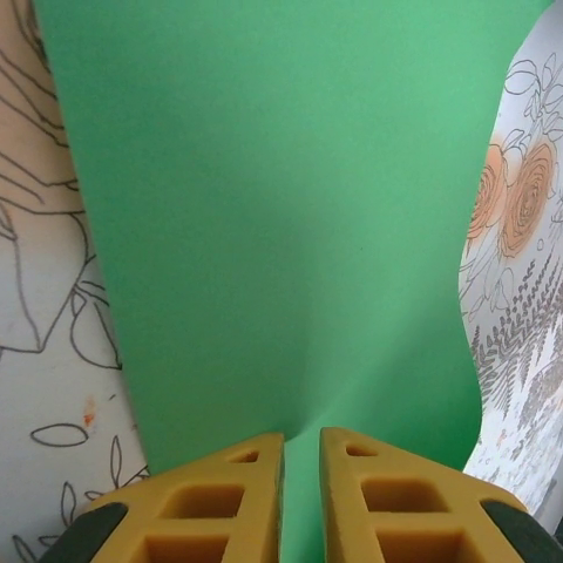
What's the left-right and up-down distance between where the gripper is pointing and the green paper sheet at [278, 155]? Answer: Left 0.2 in / up 2.3 in.
